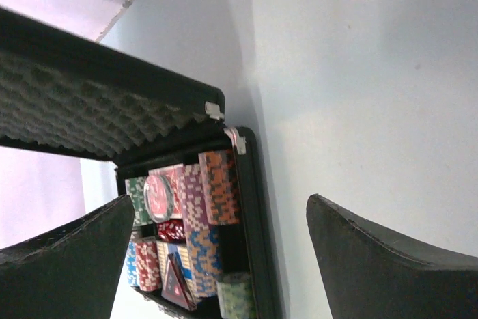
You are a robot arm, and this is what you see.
Prompt: is the case at x=35, y=90 more right than the gripper fingers
(yes/no)
Response: no

Prompt: In the direction the gripper is pointing, how far off is the case at x=35, y=90, in centimeters? Reply in plain English.
Response: Still 11.2cm.

